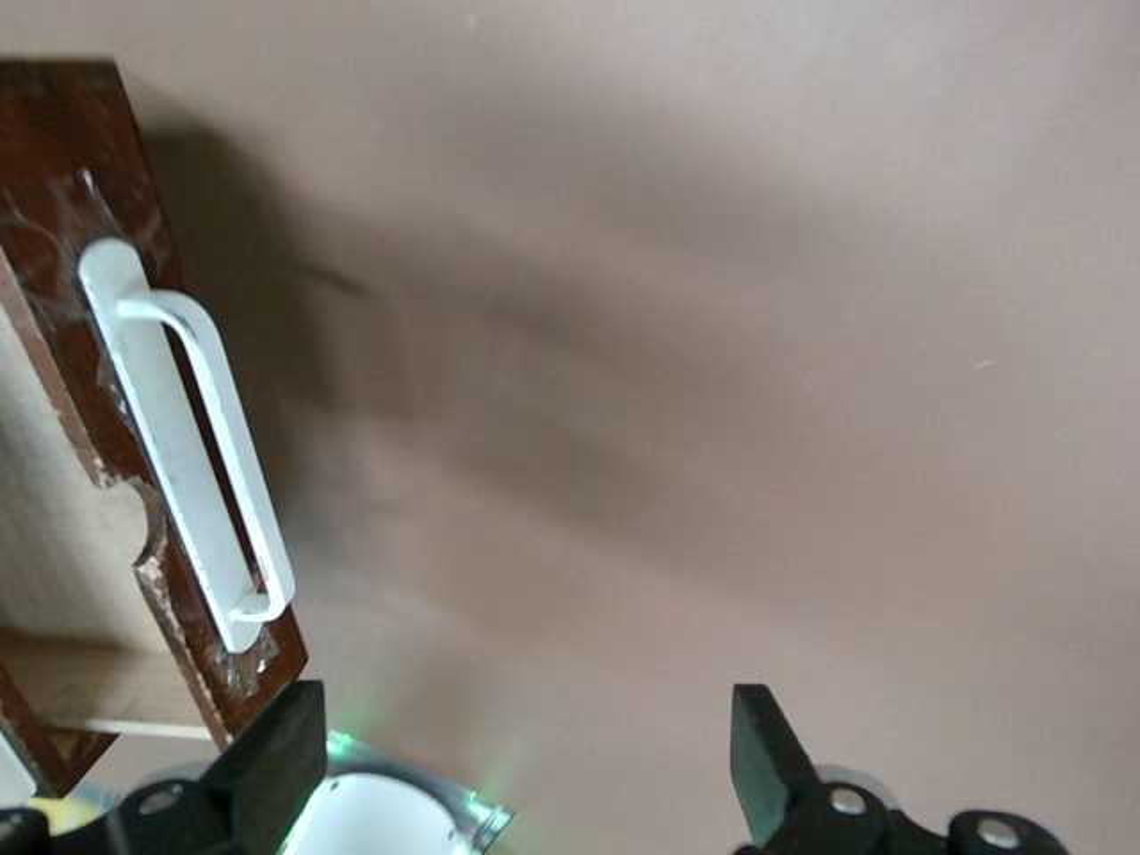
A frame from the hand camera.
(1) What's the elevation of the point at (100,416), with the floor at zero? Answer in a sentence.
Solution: It's 0.178 m up.
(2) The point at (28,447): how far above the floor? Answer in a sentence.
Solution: It's 0.138 m up.
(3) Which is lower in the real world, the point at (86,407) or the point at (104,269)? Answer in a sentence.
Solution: The point at (104,269) is lower.
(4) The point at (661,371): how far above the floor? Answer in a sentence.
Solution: It's 0.000 m up.
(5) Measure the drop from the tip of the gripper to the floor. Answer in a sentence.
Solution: The tips are 0.277 m up.
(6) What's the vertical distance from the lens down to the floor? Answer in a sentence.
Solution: It's 0.386 m up.
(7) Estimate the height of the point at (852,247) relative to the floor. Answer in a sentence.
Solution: Its height is 0.000 m.
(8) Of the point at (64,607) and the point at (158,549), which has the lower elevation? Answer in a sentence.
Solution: The point at (64,607) is lower.
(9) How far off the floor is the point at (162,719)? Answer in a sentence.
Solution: It's 0.175 m up.
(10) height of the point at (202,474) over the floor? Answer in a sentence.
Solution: Its height is 0.152 m.
